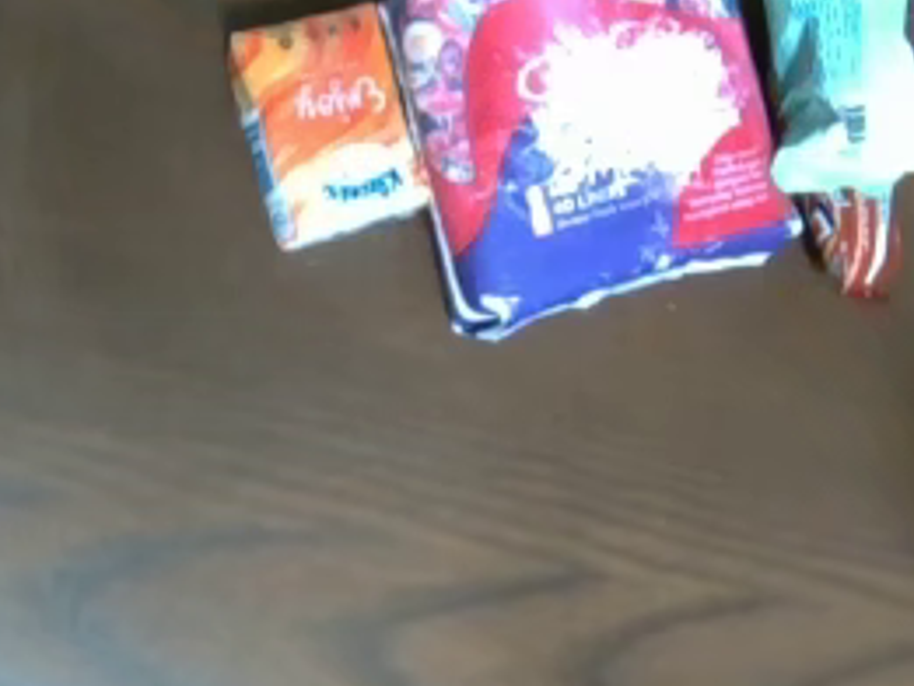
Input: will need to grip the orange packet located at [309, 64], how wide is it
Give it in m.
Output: Around 0.053 meters
